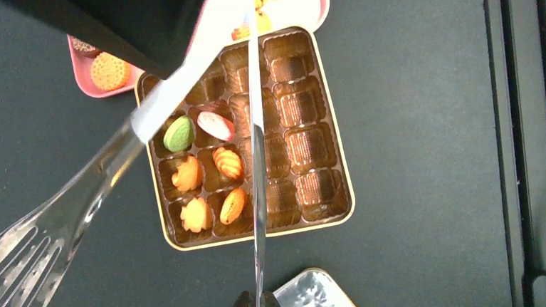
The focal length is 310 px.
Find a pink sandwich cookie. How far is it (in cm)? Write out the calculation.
Location: (218, 127)
Edges: (198, 116), (233, 134)
Apparent size = sqrt((233 - 198)^2 + (134 - 116)^2) = 39 px
True size: about 3.8 cm
Depth = focal length * true size / apparent size = 310 * 3.8 / 39 = 30.2 cm
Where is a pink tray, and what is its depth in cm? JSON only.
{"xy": [297, 8], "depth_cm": 32.3}
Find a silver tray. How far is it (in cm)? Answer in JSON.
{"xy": [312, 290], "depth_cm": 31.7}
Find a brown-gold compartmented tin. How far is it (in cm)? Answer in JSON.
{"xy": [310, 189], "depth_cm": 31.5}
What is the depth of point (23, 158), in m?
0.40
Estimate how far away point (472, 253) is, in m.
0.29
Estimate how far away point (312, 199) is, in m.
0.32
